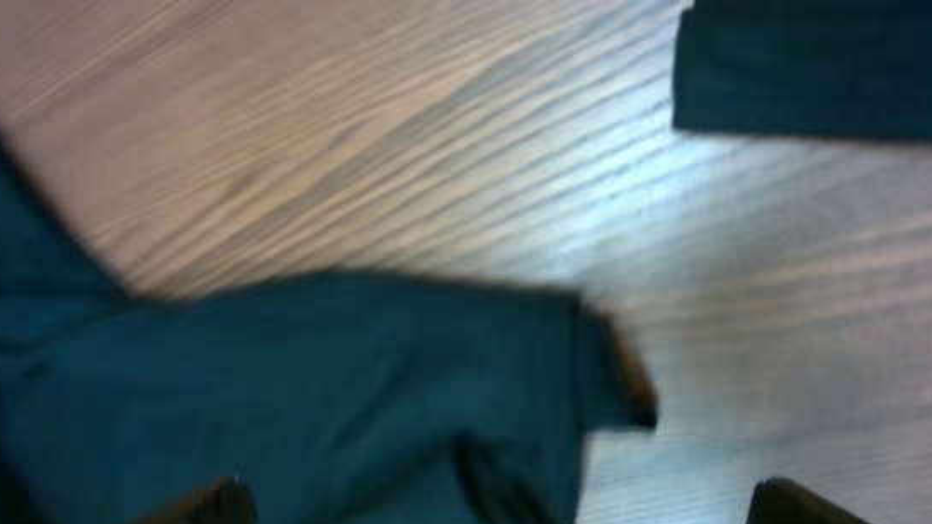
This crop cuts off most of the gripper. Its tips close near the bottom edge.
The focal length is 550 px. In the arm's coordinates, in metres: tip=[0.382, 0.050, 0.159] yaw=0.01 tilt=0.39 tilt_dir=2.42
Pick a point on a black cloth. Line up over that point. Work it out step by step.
Black cloth: at (910, 70)
Going straight down, the gripper lands at: (610, 321)
Gap right in the image ≈ 0.104 m
Gap up in the image ≈ 0.100 m
Image right, in the arm's axes = (cos(yaw), sin(yaw)) = (cos(0.01), sin(0.01)) = (1.000, 0.010)
Image up, in the arm's axes = (-sin(yaw), cos(yaw)) = (-0.010, 1.000)
Move = gap right · image right + gap up · image up = 0.104 · (1.000, 0.010) + 0.100 · (-0.010, 1.000) = (0.103, 0.101) m
Target = tip + move = (0.382, 0.050) + (0.103, 0.101) = (0.485, 0.151) m
Length of the move = √(0.103² + 0.101²) = 0.144 m
Lined up to begin with (within 0.02 m)? 0.144 ≥ 0.02, so no
